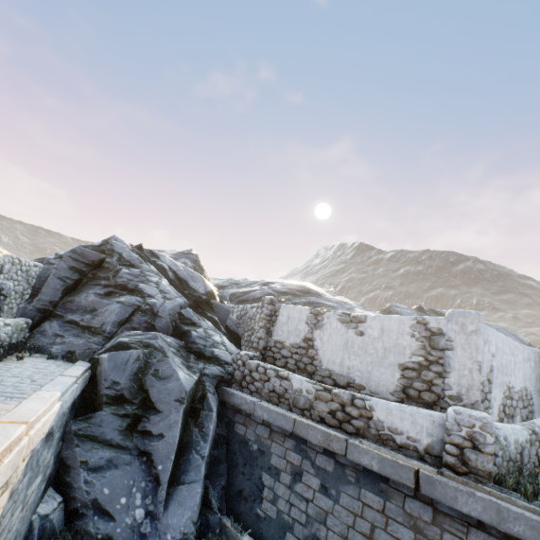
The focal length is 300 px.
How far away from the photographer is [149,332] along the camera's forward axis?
9258 millimetres

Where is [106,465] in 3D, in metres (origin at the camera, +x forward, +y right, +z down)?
(6.97, -3.88, 4.66)

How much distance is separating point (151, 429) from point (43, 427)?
146 inches

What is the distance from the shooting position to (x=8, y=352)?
8333mm

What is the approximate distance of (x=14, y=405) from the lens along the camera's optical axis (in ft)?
15.9

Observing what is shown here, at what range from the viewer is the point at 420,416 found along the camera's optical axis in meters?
6.02

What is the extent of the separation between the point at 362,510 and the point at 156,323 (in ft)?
24.4

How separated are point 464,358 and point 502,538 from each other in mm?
3039

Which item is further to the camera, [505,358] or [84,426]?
[505,358]

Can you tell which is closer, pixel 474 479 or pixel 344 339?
pixel 474 479

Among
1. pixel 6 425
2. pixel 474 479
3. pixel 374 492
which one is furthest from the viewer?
pixel 374 492

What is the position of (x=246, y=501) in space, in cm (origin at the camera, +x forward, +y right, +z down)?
(756, -61, 596)

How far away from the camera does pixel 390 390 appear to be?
24.4ft

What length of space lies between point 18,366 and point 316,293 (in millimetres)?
19401

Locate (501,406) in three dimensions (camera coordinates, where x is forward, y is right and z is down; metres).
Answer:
(7.29, 5.59, 3.32)

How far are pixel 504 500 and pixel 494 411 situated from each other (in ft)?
8.80

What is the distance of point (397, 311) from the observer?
1127 inches

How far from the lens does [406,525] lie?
5.44 meters

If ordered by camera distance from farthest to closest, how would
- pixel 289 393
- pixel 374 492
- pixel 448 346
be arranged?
pixel 289 393 → pixel 448 346 → pixel 374 492

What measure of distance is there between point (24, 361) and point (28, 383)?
2.36 m

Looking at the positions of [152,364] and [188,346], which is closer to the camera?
[152,364]

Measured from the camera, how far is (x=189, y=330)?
34.0 feet

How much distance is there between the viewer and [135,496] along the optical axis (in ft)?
22.7
